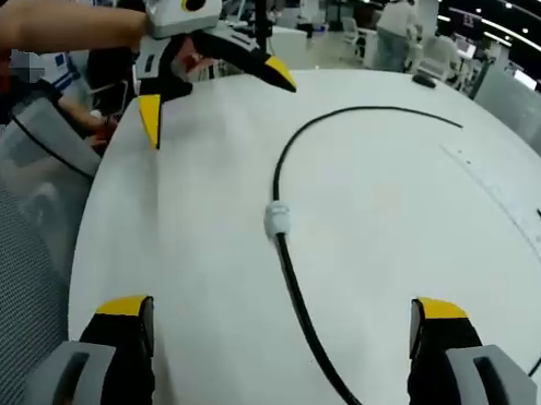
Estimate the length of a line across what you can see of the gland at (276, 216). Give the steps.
True span ≈ 3.2 cm
Edges: (276, 201), (276, 234)
Apparent span = 234 - 201 = 33 px
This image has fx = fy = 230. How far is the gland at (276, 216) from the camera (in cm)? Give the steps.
Depth = focal length * true span / apparent span = 230 * 3.2 / 33 = 22.3 cm
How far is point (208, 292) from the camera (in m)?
0.172
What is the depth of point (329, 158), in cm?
29.6
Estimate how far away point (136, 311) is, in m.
0.076
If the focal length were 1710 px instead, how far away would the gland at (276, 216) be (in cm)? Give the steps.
Depth = focal length * true span / apparent span = 1710 * 3.2 / 33 = 165.8 cm
